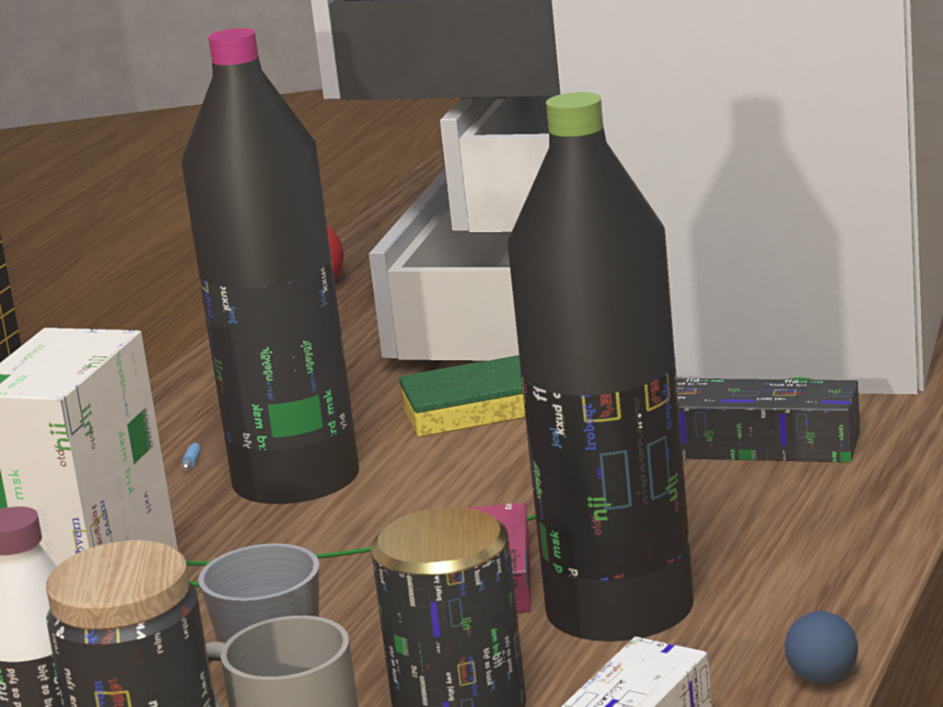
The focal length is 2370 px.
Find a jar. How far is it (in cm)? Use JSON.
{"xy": [127, 629], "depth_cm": 115.1}
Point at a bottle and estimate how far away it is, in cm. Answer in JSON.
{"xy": [267, 284], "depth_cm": 152.3}
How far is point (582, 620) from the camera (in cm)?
136.5
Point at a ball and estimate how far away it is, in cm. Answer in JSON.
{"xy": [820, 647], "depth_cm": 127.4}
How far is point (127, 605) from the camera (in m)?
1.145
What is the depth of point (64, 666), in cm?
116.7
